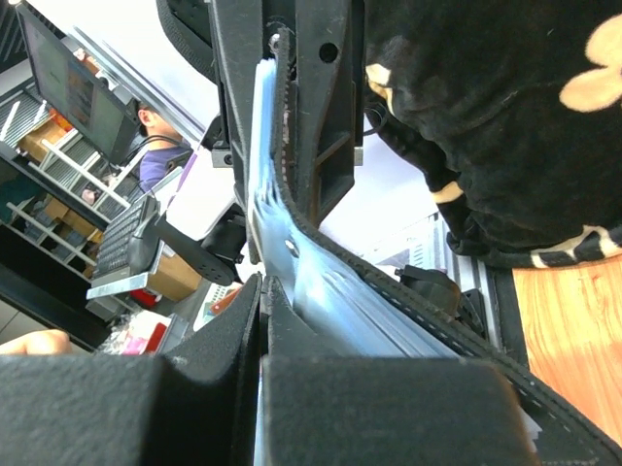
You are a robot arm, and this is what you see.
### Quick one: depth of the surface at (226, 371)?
6.6 centimetres

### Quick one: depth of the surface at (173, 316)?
387.9 centimetres

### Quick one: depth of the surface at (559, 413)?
8.3 centimetres

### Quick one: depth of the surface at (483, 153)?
47.2 centimetres

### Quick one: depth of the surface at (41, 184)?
391.8 centimetres

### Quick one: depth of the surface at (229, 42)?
16.4 centimetres

